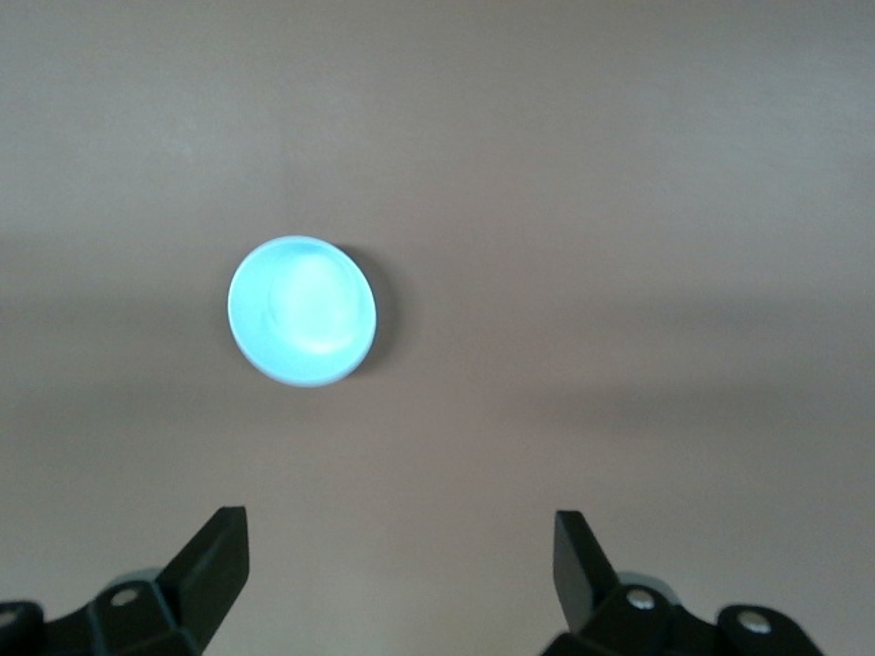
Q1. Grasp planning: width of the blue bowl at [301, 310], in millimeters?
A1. 124 millimeters wide.

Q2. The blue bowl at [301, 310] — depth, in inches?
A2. Close to 18.6 inches.

